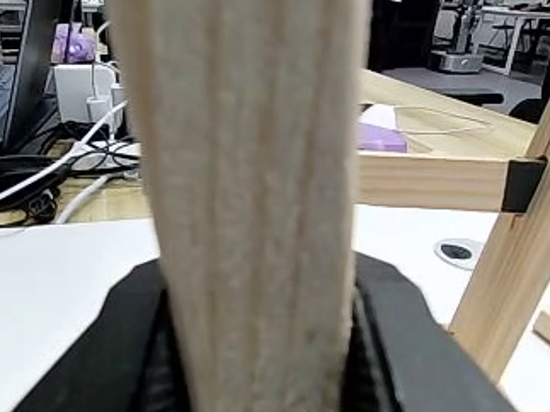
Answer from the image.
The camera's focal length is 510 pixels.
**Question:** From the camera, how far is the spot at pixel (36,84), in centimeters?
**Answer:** 63.2 centimeters

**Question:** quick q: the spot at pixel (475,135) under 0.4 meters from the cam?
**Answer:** nope

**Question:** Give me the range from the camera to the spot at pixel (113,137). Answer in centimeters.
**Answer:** 62.3 centimeters

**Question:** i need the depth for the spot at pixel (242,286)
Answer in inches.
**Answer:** 2.4 inches

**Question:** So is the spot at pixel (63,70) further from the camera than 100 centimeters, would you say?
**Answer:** nope

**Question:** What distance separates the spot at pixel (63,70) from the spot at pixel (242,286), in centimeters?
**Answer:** 68.8 centimeters

